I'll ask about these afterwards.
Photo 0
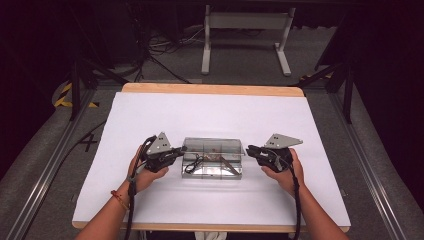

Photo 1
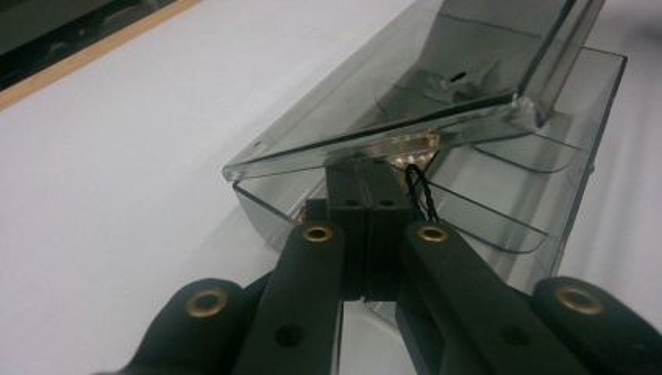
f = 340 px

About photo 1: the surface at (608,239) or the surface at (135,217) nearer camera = The surface at (608,239)
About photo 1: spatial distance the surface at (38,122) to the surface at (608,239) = 38.3 cm
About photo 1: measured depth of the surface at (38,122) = 26.0 cm
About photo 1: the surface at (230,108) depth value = 25.3 cm
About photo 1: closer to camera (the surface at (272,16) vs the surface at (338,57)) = The surface at (338,57)
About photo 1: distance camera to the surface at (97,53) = 36.0 cm
